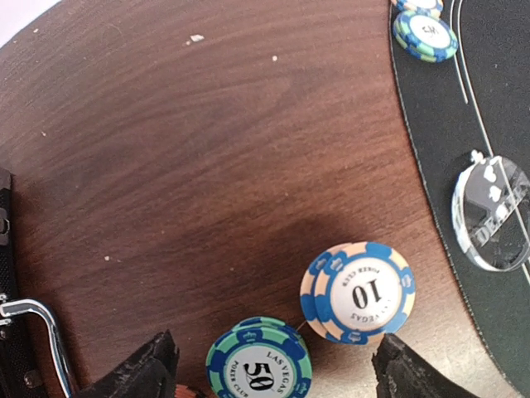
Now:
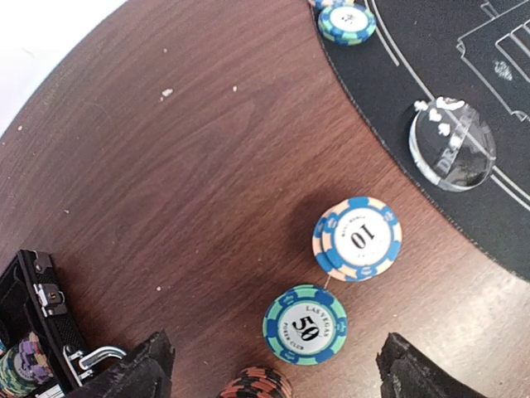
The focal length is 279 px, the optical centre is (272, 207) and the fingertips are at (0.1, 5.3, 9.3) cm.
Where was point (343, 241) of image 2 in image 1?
[341, 292]
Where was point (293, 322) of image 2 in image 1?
[245, 364]
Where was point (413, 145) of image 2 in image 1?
[457, 199]
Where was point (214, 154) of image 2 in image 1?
[223, 125]
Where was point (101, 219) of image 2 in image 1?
[73, 155]
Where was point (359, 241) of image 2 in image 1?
[361, 299]
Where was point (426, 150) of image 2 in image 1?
[469, 210]
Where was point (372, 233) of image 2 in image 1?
[379, 294]
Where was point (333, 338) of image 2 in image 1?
[287, 396]
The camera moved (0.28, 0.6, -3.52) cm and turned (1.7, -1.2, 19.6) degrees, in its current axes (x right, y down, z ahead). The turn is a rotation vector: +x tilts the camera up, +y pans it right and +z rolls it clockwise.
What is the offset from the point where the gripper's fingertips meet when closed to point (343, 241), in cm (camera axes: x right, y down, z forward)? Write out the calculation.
Match in image 1: (341, 292)
Lens distortion: small
With the camera's turn undone = (341, 292) rotated by (-1.7, 1.2, -19.6) degrees = (374, 272)
Disparity in x = 374 − 343 = 31 px
Pixels from centre = 374 − 272 = 102 px
Depth = (focal length × move right − pixels from centre × move ahead) ÷ disparity = (279 × 0.28 − 102 × (-3.52)) ÷ 31 = (78.12 − (-359.04)) ÷ 31 = 437.16 ÷ 31 = 14.1 cm
Right of the camera = (x − centre x) × depth ÷ focal length = (343 − 272) × 14.1 ÷ 279 = 3.6 cm
Down from the camera = (y − centre y) × depth ÷ focal length = (241 − 207) × 14.1 ÷ 279 = 1.7 cm
From the fingertips = (right, down, depth) − fingertips = (3.6, 1.7, 14.1) − (0.1, 5.3, 9.3) = (3.5, -3.6, 4.8) cm
Would closing now pinch that exact spot? no
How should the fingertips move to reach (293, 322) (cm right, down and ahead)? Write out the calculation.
Match in image 1: (245, 364)
Lens distortion: too large to triangulate
Depth by eye ≈ 12.8 cm
Right of the camera ≈ 1.0 cm
Down from the camera ≈ 5.6 cm
From the fingertips = (right, down, depth) − fingertips = (1.0, 5.6, 12.8) − (0.1, 5.3, 9.3) = (0.9, 0.3, 3.5) cm
Would closing now pinch that exact spot? no
